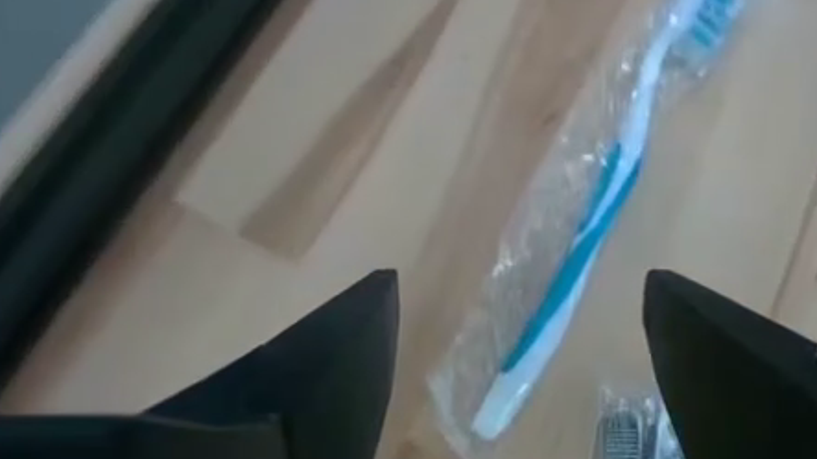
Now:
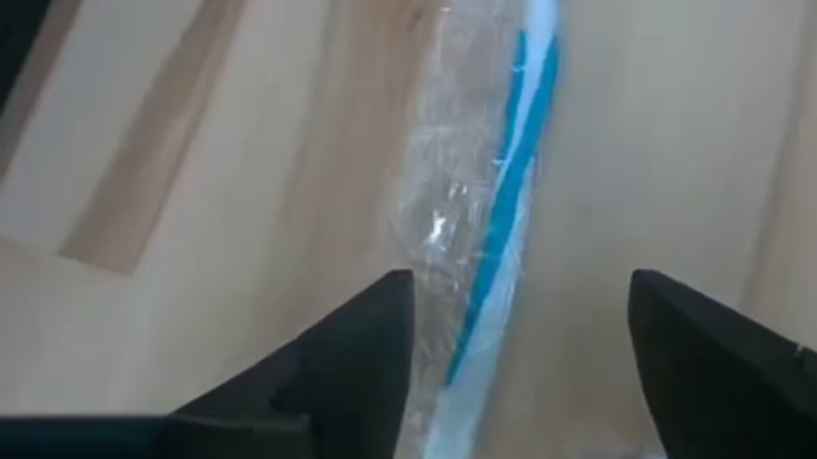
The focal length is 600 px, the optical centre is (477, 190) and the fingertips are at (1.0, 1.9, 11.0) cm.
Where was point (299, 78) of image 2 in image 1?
[450, 142]
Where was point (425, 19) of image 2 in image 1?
[555, 122]
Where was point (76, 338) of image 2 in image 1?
[243, 302]
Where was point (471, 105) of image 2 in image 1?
[569, 191]
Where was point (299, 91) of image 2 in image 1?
[448, 152]
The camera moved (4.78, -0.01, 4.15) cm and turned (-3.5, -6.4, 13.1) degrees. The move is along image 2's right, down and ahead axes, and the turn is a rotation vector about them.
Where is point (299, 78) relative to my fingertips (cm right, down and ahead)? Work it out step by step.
In image 1: (450, 142)
Lens distortion: small
Corrected for the turn = (450, 142) rotated by (3.5, 6.4, -13.1) degrees = (502, 105)
Disparity in x = 502 - 299 = 203 px
Pixels from centre = 502 - 477 = 25 px
Depth = (focal length * move right - pixels from centre * move ahead) / disparity = (600 * 4.78 - 25 * 4.15) / 203 = (2868 - 103.75) / 203 = 2764.25 / 203 = 13.6 cm
Right of the camera = (x - centre x) * depth / focal length = (299 - 477) * 13.6 / 600 = -4.0 cm
Down from the camera = (y - centre y) * depth / focal length = (78 - 190) * 13.6 / 600 = -2.5 cm
Offset = (right, down, depth) - fingertips = (-4.0, -2.5, 13.6) - (1.0, 1.9, 11.0) = (-5.0, -4.4, 2.6) cm
Between the fingers? no
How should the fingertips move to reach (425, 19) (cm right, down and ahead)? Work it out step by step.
In image 1: (555, 122)
Lens distortion: small
Corrected for the turn = (555, 122) rotated by (3.5, 6.4, -13.1) degrees = (603, 59)
Disparity in x = 603 - 425 = 178 px
Pixels from centre = 603 - 477 = 126 px
Depth = (focal length * move right - pixels from centre * move ahead) / disparity = (600 * 4.78 - 126 * 4.15) / 178 = (2868 - 522.9) / 178 = 2345.1 / 178 = 13.2 cm
Right of the camera = (x - centre x) * depth / focal length = (425 - 477) * 13.2 / 600 = -1.1 cm
Down from the camera = (y - centre y) * depth / focal length = (19 - 190) * 13.2 / 600 = -3.8 cm
Offset = (right, down, depth) - fingertips = (-1.1, -3.8, 13.2) - (1.0, 1.9, 11.0) = (-2.1, -5.7, 2.2) cm
Between the fingers? no
